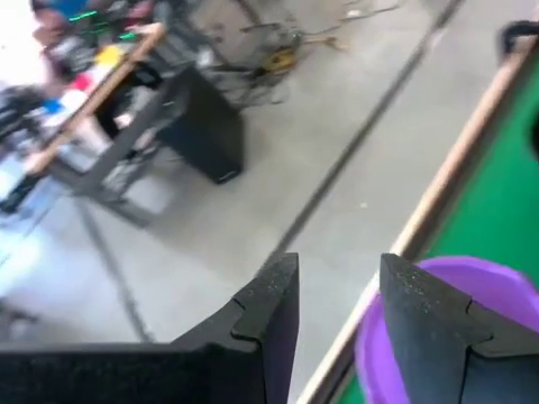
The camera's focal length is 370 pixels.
* **TCP vertical move in camera frame for the purple cup at column 498, row 286:** down
* **left or right from the jaws to the purple cup at column 498, row 286:** right
* **fingertip approach offset of the purple cup at column 498, row 286 (millimeters):** 184
